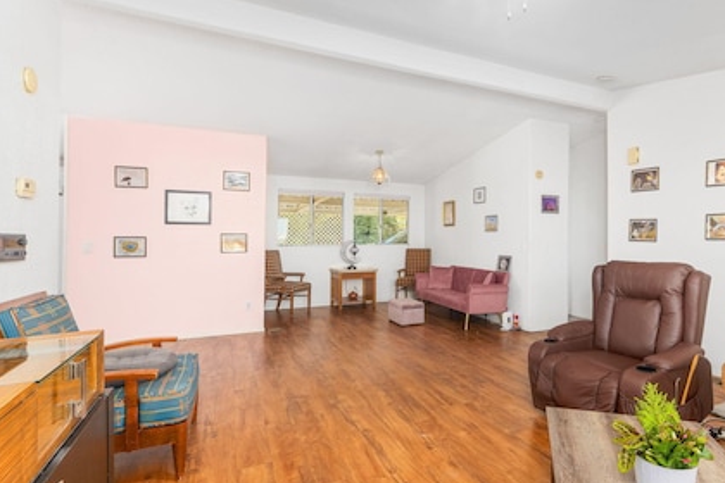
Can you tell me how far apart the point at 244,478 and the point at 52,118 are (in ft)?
7.64

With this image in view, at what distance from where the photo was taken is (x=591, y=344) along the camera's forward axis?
8.89 ft

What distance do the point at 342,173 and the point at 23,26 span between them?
5052 millimetres

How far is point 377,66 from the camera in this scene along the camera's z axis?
3675 millimetres

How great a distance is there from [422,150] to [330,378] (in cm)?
396

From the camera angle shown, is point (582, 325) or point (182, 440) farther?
point (582, 325)

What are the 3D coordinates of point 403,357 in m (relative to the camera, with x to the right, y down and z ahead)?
(0.47, 1.22, 4.15)

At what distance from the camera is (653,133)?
3.87 metres

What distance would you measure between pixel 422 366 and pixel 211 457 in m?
2.04

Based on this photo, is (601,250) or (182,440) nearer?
(182,440)

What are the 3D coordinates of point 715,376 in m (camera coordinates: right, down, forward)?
(3.20, 1.23, 3.15)

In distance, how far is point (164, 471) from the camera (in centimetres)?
228

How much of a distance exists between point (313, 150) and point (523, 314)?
3814 millimetres

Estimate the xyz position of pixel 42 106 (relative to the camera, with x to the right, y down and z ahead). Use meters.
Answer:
(-1.70, -0.73, 2.56)

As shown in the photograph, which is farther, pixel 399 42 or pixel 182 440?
pixel 399 42

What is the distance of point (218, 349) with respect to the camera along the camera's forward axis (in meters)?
4.72

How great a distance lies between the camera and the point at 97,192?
5.03 metres

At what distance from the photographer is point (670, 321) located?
7.73 ft

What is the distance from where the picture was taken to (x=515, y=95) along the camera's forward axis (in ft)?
14.4

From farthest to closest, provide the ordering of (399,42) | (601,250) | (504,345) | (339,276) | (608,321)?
(339,276) → (601,250) → (504,345) → (399,42) → (608,321)

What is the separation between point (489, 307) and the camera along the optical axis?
5.31m

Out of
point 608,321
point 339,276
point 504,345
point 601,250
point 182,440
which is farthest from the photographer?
point 339,276

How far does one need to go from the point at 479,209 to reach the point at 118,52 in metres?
4.70
